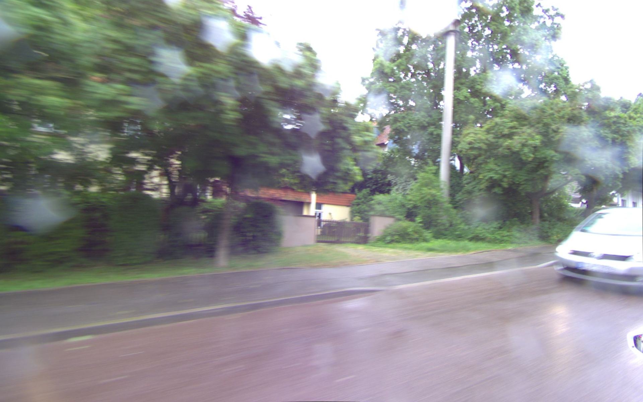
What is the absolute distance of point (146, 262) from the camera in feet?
26.6

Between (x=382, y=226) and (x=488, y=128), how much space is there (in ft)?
19.6

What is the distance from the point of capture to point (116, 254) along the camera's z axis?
8.23m

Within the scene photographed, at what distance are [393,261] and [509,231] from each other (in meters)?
7.27

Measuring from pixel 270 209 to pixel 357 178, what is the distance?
107 inches

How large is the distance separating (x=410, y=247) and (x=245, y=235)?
5690 millimetres

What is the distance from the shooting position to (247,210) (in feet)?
30.5

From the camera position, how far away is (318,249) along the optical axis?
1027 cm

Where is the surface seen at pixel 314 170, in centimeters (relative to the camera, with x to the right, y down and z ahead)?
(-28, -98, 1003)

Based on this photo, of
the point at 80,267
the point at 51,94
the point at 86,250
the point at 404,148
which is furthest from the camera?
the point at 404,148

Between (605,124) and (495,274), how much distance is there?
9.82 m

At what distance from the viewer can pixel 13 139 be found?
483 centimetres

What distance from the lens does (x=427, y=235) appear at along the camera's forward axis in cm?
1288

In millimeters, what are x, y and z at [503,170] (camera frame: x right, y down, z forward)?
(6956, -1221, 12780)

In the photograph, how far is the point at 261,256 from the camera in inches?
328

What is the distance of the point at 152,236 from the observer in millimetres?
8356

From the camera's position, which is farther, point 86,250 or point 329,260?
point 86,250

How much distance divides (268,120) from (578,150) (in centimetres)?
1167

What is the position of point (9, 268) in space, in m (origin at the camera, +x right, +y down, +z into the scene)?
(-6.99, 1.39, 7.32)

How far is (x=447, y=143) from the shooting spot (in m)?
15.2

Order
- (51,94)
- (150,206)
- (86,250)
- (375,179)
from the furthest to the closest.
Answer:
(375,179), (86,250), (150,206), (51,94)

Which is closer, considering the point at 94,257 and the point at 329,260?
the point at 329,260

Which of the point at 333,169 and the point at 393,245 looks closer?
the point at 333,169
